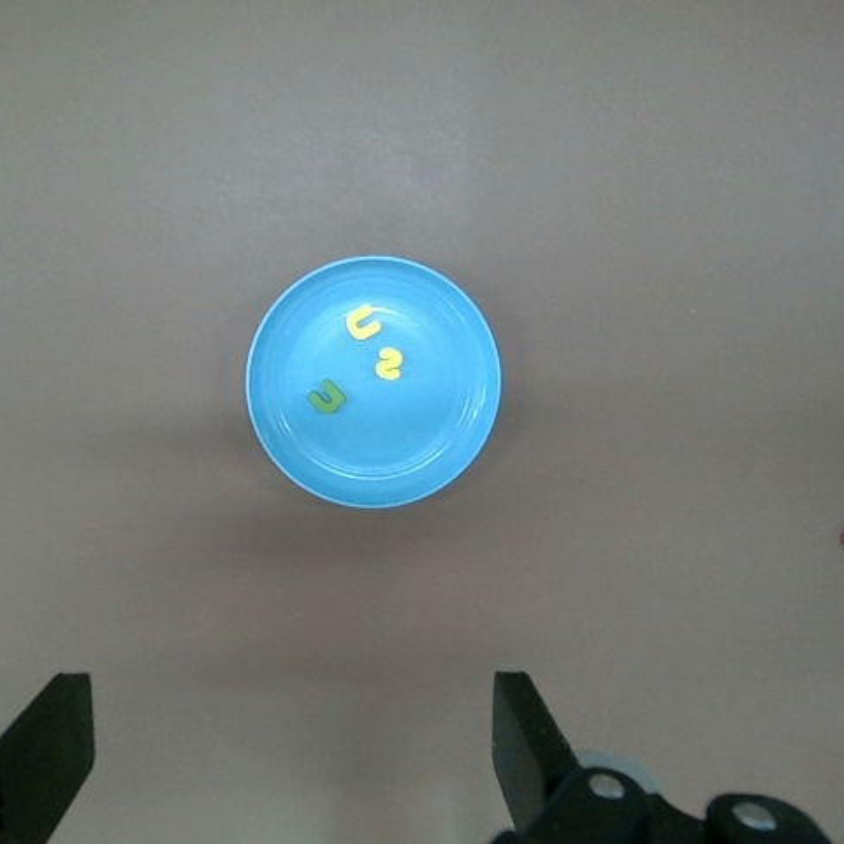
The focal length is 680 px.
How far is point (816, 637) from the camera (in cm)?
59.8
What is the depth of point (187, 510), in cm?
57.4
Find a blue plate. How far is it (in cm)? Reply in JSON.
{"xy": [373, 364], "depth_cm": 54.1}
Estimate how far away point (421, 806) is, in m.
0.64
